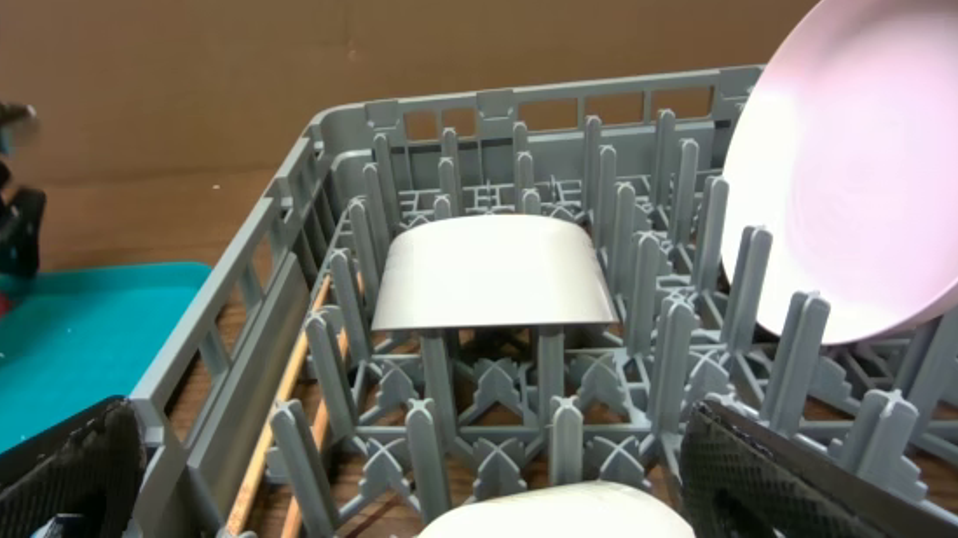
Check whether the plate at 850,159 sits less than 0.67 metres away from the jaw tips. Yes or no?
yes
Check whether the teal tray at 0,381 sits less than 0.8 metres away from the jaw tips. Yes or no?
yes
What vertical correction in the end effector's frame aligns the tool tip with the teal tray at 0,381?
down: 0.191 metres
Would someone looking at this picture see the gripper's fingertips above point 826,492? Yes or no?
yes
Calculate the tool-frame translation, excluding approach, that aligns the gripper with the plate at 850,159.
right: 0.228 metres, down: 0.021 metres
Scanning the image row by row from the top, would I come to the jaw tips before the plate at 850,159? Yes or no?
no
